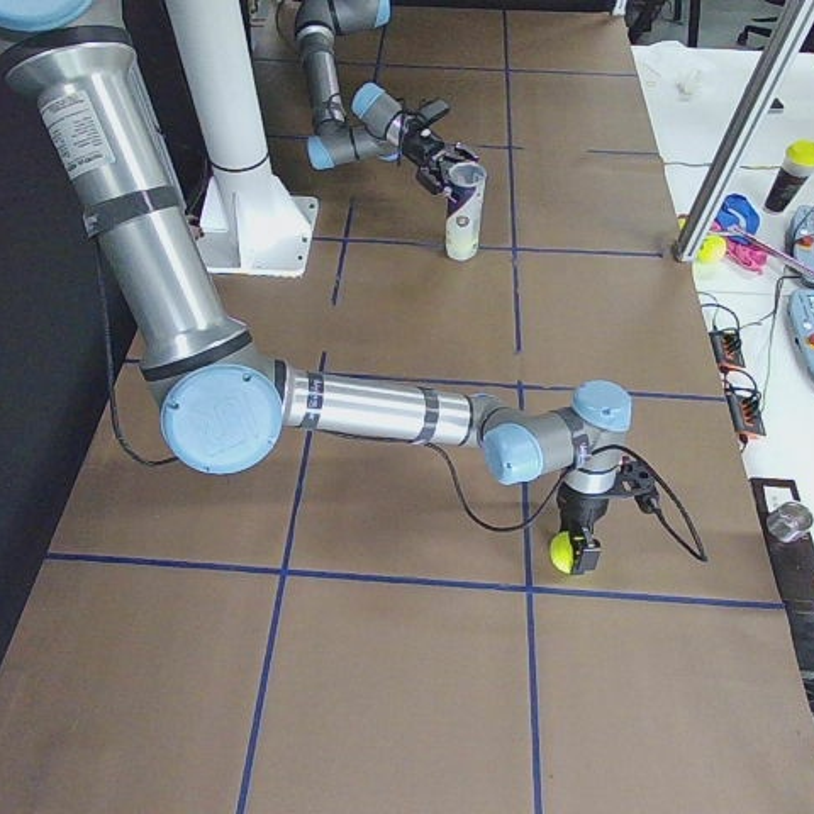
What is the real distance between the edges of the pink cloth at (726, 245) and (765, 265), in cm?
11.0
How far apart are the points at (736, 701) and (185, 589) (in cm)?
85.1
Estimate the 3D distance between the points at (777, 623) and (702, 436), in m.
0.342
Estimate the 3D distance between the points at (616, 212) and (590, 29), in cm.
94.2
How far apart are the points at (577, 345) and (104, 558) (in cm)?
97.2
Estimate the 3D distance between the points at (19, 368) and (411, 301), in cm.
75.5
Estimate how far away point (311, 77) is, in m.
1.483
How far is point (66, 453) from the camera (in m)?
1.250
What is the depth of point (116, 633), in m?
0.965
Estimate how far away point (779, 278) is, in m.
1.553
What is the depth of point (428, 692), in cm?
91.8
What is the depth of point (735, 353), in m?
1.373
